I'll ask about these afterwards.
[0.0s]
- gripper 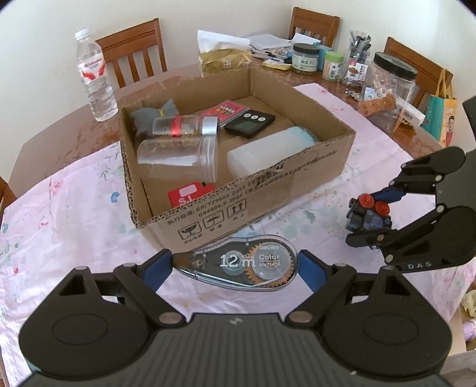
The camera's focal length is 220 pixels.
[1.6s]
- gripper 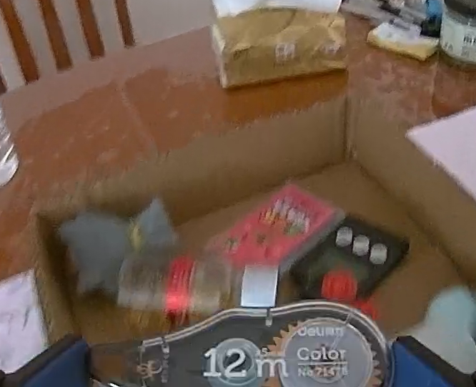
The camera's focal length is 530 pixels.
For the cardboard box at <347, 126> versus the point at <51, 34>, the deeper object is the point at <51, 34>.
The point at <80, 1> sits 111.4 cm from the camera.
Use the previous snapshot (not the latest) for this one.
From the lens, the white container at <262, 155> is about 23.3 cm away.
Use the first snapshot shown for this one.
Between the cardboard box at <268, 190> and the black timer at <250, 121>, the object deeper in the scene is the black timer.
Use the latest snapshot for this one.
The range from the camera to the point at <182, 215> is 38.3 cm.
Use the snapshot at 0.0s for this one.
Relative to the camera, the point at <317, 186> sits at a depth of 26.1 cm.
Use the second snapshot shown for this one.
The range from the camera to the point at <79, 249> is 32.4 cm.
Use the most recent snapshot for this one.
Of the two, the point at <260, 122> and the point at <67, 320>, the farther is the point at <260, 122>.
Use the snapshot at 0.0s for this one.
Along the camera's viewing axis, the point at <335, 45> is 98.7 cm out.
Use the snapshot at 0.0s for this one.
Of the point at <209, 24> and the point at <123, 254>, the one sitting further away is the point at <209, 24>.
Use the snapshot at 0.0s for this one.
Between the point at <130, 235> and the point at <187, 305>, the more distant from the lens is the point at <130, 235>.
